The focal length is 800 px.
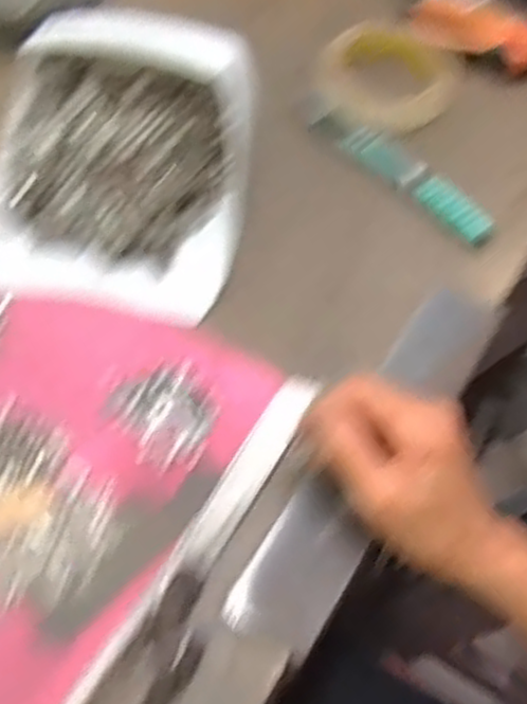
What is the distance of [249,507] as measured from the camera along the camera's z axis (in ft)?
1.396

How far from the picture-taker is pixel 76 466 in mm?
437

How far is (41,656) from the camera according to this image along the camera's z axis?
387mm

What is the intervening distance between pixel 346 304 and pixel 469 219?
109mm

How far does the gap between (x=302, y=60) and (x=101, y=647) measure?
0.462 m

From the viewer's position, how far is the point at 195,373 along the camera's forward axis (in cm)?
46.5

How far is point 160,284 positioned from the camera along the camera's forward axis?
0.507 m

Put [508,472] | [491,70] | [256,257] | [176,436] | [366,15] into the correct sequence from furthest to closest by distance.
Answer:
1. [508,472]
2. [366,15]
3. [491,70]
4. [256,257]
5. [176,436]

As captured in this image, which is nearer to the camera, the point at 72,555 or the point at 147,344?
the point at 72,555

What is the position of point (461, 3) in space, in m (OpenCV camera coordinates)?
(0.159, -0.278, 0.638)

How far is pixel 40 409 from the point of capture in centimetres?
45.2

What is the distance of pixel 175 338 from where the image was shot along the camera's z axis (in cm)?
48.2

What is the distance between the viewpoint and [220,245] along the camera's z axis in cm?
51.4

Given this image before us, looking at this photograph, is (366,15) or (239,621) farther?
(366,15)

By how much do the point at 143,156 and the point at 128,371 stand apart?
5.62 inches

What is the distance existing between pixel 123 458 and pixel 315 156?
0.266 m

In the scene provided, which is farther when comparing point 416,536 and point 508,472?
point 508,472

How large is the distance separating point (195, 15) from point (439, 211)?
284 millimetres

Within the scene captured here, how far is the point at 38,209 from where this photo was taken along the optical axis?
1.683 feet

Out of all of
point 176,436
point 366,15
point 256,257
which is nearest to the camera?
point 176,436

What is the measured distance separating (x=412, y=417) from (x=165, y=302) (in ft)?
0.587

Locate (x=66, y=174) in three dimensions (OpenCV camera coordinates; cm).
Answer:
(-12.4, -11.2, 51.4)

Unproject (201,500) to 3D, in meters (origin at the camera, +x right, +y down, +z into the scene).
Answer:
(-0.033, 0.079, 0.431)
